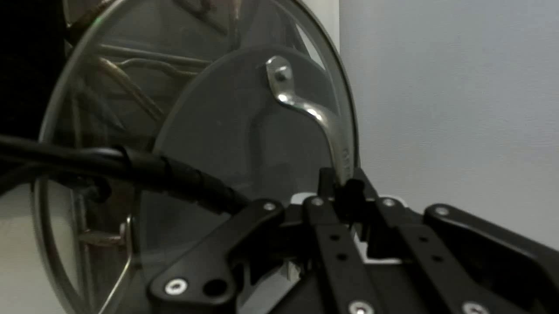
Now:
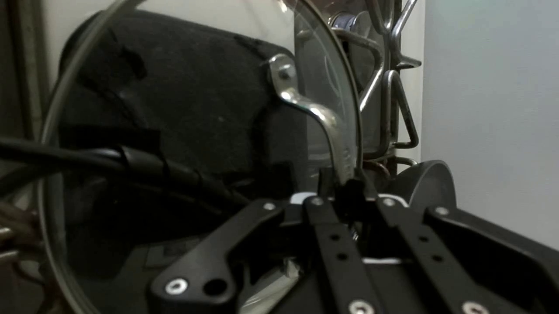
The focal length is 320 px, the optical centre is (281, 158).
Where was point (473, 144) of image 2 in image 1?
[402, 79]
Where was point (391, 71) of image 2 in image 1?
out of view
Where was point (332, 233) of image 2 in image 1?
on the gripper
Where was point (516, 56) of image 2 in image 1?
out of view
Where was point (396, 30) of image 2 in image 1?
out of view
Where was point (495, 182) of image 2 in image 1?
[429, 125]
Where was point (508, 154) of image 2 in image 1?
[442, 86]
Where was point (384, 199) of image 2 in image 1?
on the gripper
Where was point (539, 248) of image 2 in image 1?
on the gripper
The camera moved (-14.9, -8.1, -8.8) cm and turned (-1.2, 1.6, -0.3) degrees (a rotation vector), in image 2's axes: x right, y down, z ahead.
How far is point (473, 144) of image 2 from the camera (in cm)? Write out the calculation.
Match in image 1: (402, 79)
Lens distortion: small
Without the rotation = (402, 79) rotated by (1.2, -1.6, 0.3) degrees = (393, 73)
Parallax in x = 393 - 473 = -80 px
Pixels from centre = 393 - 281 = 112 px
Depth = (focal length · move right - pixels from centre · move ahead) / parallax = (320 · (-14.9) - 112 · (-8.8)) / (-80) = (-4768 - (-985.6)) / (-80) = -3782.4 / (-80) = 47.3 cm
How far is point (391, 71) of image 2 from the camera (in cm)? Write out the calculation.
Match in image 1: out of view, so can't triangulate
Depth by eye ≈ 32.5 cm
